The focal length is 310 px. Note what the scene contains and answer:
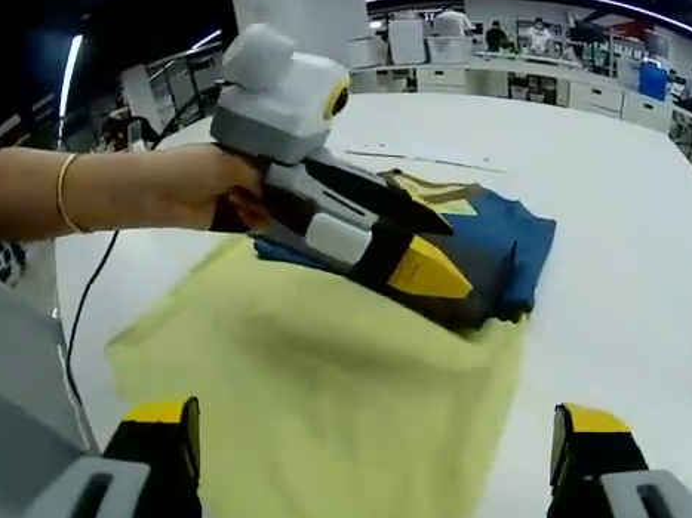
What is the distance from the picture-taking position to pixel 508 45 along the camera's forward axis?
13.345ft

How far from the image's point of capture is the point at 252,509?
13.7cm

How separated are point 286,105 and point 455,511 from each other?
23.5cm

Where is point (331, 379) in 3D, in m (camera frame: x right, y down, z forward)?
(-0.011, 0.084, 0.205)

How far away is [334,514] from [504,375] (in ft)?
0.455

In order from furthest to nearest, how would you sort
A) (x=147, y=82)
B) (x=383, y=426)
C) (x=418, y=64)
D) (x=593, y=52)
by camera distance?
(x=147, y=82), (x=593, y=52), (x=418, y=64), (x=383, y=426)

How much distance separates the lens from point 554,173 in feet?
1.256

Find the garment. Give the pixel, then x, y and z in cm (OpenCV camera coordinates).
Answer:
[353,385], at (0.4, 8.5, 19.8)

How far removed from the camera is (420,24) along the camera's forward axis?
6.035 ft

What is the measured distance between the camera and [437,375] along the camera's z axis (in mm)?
191

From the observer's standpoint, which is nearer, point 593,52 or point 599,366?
point 599,366

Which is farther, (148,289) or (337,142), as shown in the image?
(337,142)

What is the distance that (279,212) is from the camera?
0.564ft

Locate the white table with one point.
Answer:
(651, 281)

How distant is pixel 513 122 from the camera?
1.987 feet

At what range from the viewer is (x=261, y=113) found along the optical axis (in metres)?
0.147

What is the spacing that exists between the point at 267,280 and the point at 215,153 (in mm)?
162

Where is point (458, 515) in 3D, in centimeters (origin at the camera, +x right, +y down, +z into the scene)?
(5.7, 13.9, 11.7)

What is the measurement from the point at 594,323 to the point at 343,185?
225mm
